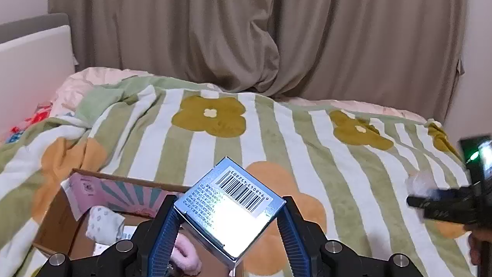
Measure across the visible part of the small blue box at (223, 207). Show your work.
True span: about 3.6 cm
Edge pixels: (194, 185), (259, 236)
Span in the image = sqrt((259 - 194)^2 + (236 - 185)^2) = 83 px
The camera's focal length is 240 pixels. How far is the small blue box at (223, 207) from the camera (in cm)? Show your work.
Depth = focal length * true span / span in the image = 240 * 3.6 / 83 = 10.4 cm
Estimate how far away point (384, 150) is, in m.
0.668
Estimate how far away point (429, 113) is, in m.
1.041
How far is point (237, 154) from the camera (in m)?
0.628
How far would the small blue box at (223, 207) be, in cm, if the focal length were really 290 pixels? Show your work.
Depth = focal length * true span / span in the image = 290 * 3.6 / 83 = 12.6 cm
